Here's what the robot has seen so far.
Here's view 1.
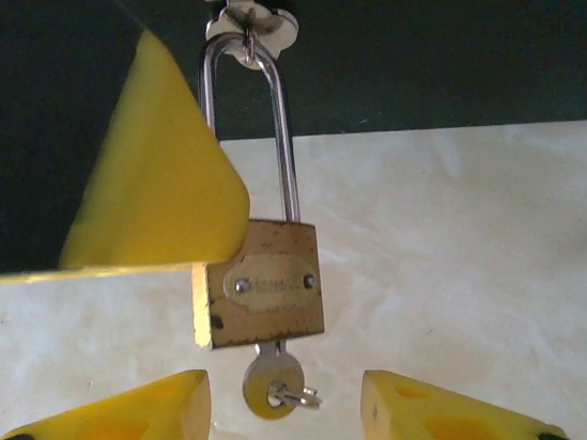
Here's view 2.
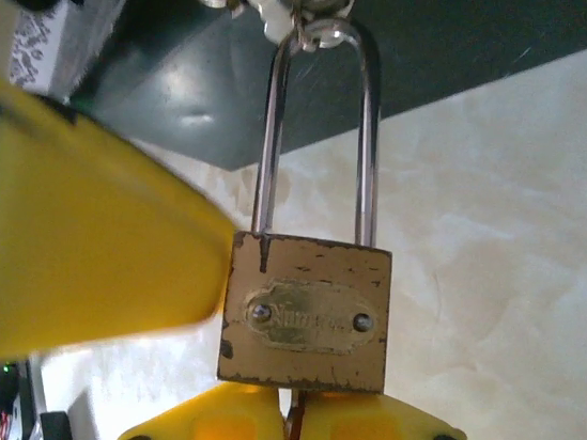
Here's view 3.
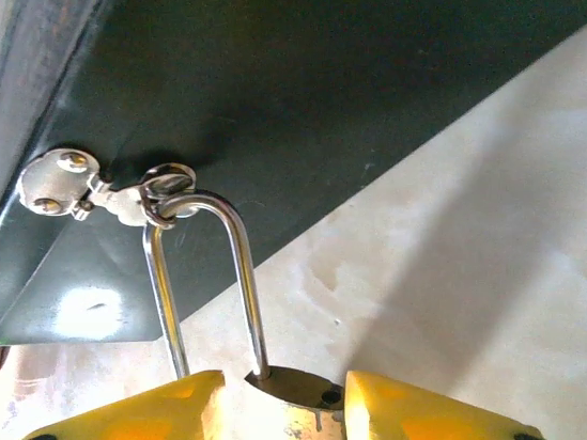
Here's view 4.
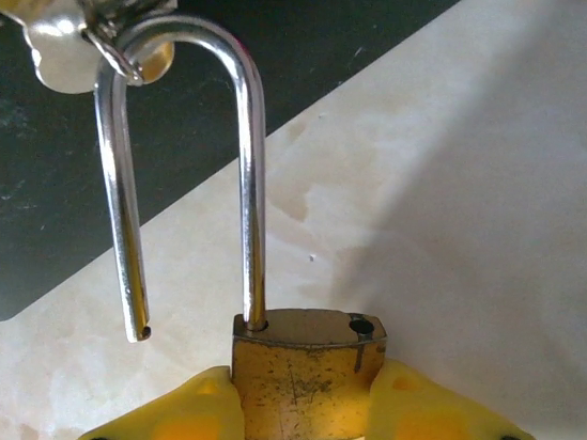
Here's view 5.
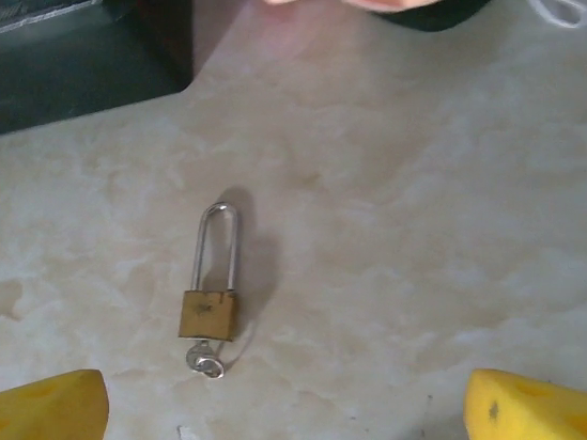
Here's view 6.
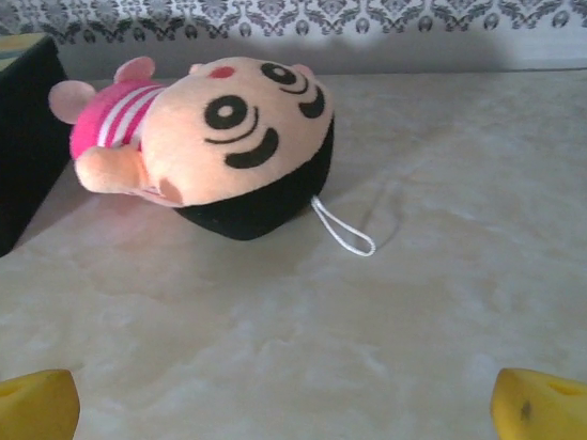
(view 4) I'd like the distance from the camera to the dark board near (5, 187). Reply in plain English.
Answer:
The range from the camera to the dark board near (5, 187) is 8.9 cm.
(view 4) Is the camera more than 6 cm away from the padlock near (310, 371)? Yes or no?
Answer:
yes
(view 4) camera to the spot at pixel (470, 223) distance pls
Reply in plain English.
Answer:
The picture puts the spot at pixel (470, 223) at a depth of 9.0 cm.
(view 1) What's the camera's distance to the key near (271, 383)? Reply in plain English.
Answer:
The key near (271, 383) lies at roughly 8.4 cm from the camera.
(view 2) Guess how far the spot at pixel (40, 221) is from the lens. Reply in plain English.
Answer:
The picture puts the spot at pixel (40, 221) at a depth of 5.6 cm.
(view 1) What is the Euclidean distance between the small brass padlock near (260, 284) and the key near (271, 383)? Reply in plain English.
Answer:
A string stretched from the small brass padlock near (260, 284) to the key near (271, 383) would measure 2.0 cm.
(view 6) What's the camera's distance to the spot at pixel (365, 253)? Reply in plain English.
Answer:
The picture puts the spot at pixel (365, 253) at a depth of 24.4 cm.
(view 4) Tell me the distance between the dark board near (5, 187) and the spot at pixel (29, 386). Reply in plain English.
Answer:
The dark board near (5, 187) and the spot at pixel (29, 386) are 8.2 cm apart.
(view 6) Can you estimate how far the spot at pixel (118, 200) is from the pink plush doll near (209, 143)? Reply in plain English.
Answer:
The pink plush doll near (209, 143) and the spot at pixel (118, 200) are 13.5 cm apart.
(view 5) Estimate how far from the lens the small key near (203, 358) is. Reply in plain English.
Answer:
Relative to the camera, the small key near (203, 358) sits at a depth of 22.3 cm.
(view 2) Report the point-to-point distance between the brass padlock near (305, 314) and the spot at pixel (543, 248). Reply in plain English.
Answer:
The Euclidean distance from the brass padlock near (305, 314) to the spot at pixel (543, 248) measures 6.7 cm.
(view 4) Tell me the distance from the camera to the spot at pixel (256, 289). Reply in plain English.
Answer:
The picture puts the spot at pixel (256, 289) at a depth of 8.3 cm.
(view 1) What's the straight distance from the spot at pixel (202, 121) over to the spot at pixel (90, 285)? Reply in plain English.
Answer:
The distance separating the spot at pixel (202, 121) and the spot at pixel (90, 285) is roughly 10.8 cm.
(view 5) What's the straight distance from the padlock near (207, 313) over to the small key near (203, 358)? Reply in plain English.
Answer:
The distance from the padlock near (207, 313) to the small key near (203, 358) is 2.5 cm.
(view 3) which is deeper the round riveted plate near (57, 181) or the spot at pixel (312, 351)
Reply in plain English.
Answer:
Comparing how far the round riveted plate near (57, 181) and the spot at pixel (312, 351) are from the camera, the farther is the spot at pixel (312, 351).
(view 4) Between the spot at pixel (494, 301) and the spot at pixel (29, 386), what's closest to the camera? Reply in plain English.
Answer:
Comparing how far the spot at pixel (494, 301) and the spot at pixel (29, 386) are from the camera, the nearer is the spot at pixel (494, 301).
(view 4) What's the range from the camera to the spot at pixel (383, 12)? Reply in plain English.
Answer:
Along the camera's viewing axis, the spot at pixel (383, 12) is 8.9 cm out.
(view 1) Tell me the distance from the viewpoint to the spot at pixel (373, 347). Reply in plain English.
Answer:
The camera sees the spot at pixel (373, 347) at a depth of 13.1 cm.
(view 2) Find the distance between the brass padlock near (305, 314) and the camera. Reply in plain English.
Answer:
Along the camera's viewing axis, the brass padlock near (305, 314) is 7.0 cm out.
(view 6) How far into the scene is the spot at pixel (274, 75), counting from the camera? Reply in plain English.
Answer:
The spot at pixel (274, 75) has a depth from the camera of 22.5 cm.
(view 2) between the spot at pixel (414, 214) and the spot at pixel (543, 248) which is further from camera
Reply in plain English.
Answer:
Between the spot at pixel (414, 214) and the spot at pixel (543, 248), the one lying at greater depth is the spot at pixel (414, 214).
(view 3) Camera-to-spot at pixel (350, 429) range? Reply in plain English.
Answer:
Looking through the camera, the spot at pixel (350, 429) is about 9.0 cm away.
